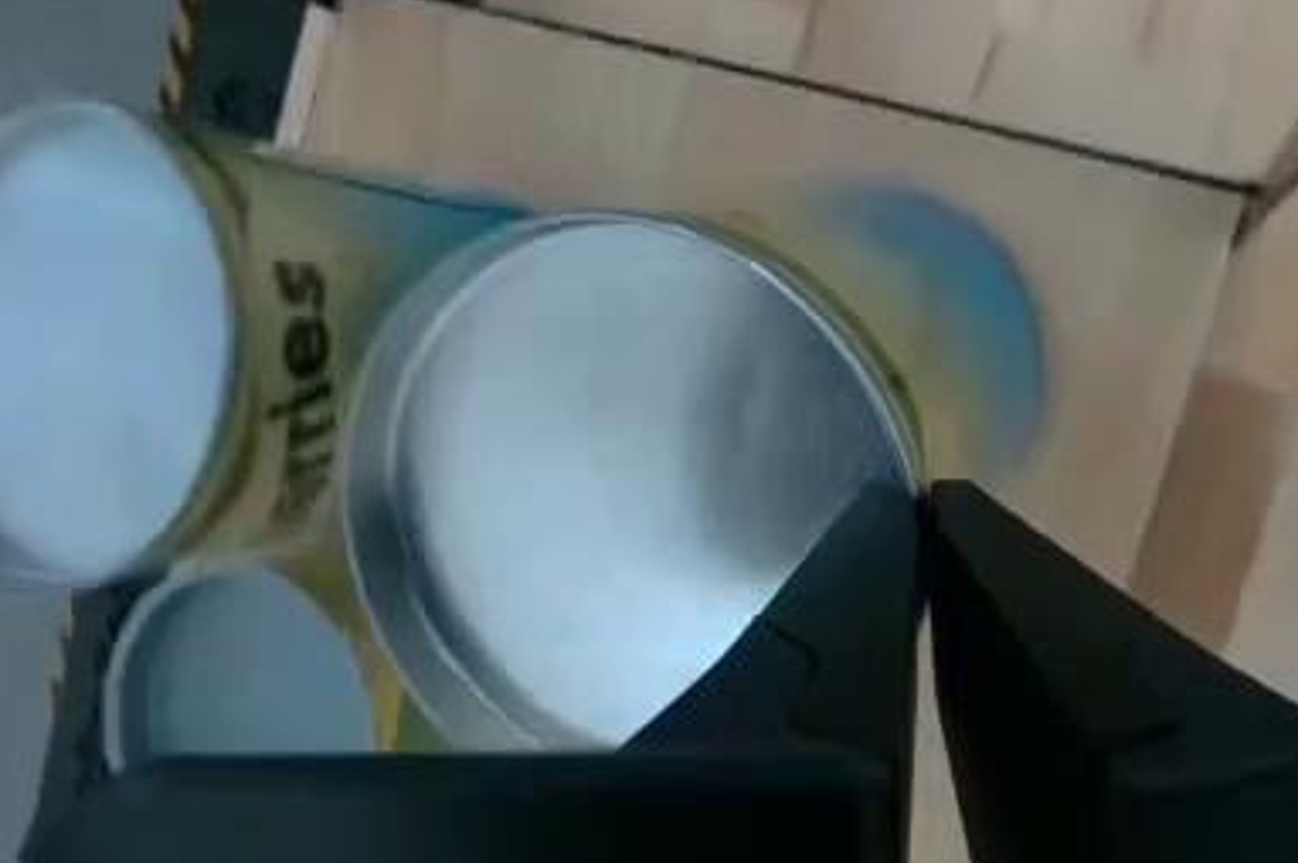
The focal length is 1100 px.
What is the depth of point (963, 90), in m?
0.252
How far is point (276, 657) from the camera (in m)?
0.214
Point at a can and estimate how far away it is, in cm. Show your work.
Location: (130, 280)
Opposite edges: (93, 582), (204, 130)
Apparent size = sqrt((204 - 93)**2 + (582 - 130)**2) = 465 px
True size ~ 5.9 cm
Distance from the camera = focal length * true size / apparent size = 1100 * 5.9 / 465 = 14.0 cm
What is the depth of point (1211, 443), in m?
0.237
